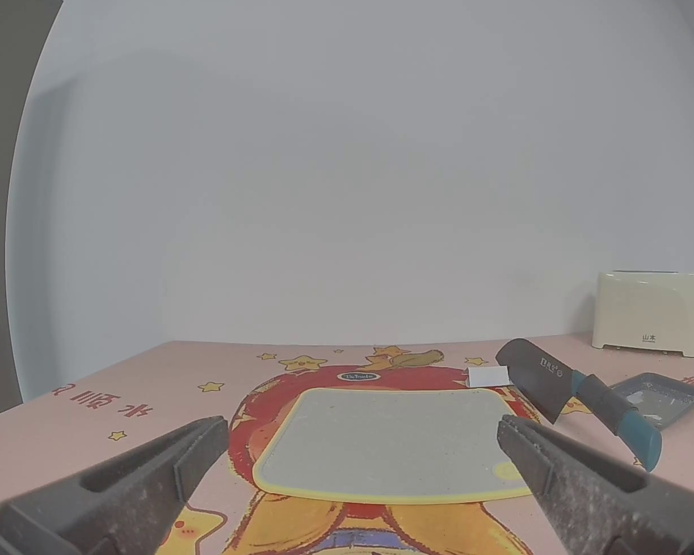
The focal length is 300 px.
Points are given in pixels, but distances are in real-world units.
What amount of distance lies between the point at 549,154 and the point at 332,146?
1.739ft

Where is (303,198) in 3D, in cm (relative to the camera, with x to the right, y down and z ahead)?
(-9.4, -16.8, 62.0)

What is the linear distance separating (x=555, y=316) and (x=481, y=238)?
0.272 metres

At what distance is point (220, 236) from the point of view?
2.048 feet

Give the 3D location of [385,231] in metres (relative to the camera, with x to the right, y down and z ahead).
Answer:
(0.081, -0.098, 0.620)

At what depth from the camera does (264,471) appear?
216 mm

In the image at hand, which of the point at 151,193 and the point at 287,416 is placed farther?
the point at 151,193

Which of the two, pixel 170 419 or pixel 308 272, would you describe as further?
pixel 308 272

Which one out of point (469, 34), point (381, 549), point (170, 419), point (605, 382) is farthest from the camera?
point (469, 34)

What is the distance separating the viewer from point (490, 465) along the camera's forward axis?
8.28 inches

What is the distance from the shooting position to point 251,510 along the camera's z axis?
0.565 feet

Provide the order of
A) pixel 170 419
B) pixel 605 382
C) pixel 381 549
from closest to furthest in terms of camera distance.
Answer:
1. pixel 381 549
2. pixel 170 419
3. pixel 605 382

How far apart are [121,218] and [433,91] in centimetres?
81.6

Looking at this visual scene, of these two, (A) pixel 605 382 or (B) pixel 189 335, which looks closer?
(A) pixel 605 382

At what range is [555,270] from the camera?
615 mm

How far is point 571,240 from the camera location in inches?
24.13

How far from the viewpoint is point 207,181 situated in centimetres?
62.1

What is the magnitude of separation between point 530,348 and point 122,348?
0.859 m

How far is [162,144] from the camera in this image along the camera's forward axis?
2.033 ft

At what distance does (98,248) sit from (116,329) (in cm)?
21.5

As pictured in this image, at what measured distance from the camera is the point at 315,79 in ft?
2.003

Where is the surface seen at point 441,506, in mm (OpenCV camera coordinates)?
(67, 164, 174)

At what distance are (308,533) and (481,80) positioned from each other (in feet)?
2.831
